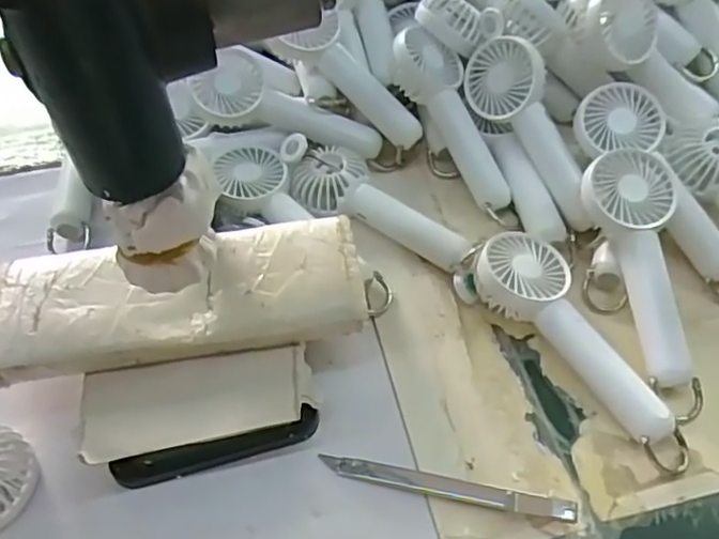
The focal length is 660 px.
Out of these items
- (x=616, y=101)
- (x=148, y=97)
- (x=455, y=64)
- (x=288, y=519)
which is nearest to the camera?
(x=148, y=97)

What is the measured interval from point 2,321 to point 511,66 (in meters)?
0.364

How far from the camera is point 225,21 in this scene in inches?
10.11

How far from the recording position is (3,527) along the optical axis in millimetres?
347

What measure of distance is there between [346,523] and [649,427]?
0.173 metres

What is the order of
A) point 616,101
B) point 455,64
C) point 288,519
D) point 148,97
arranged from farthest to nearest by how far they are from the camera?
point 455,64
point 616,101
point 288,519
point 148,97

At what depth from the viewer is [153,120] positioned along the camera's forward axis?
0.864ft

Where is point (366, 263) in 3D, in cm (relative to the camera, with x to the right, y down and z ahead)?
(0.5, -0.4, 43.4)

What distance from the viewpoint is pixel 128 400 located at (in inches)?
14.31

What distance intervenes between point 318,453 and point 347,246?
0.122 m

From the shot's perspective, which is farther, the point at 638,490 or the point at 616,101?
the point at 616,101

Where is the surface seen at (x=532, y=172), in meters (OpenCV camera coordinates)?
(0.122, -0.069, 0.465)

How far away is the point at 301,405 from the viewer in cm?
35.5

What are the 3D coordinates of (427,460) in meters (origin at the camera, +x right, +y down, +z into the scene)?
(0.038, 0.108, 0.370)

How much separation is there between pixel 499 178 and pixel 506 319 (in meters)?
0.109

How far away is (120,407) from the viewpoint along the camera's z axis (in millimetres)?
362

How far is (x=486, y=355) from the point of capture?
0.404 metres

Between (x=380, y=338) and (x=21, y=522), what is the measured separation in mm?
225

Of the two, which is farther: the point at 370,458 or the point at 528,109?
the point at 528,109

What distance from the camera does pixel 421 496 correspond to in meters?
0.358

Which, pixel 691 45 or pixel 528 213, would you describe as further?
pixel 691 45

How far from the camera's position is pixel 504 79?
469mm

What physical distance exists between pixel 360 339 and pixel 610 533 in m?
0.177
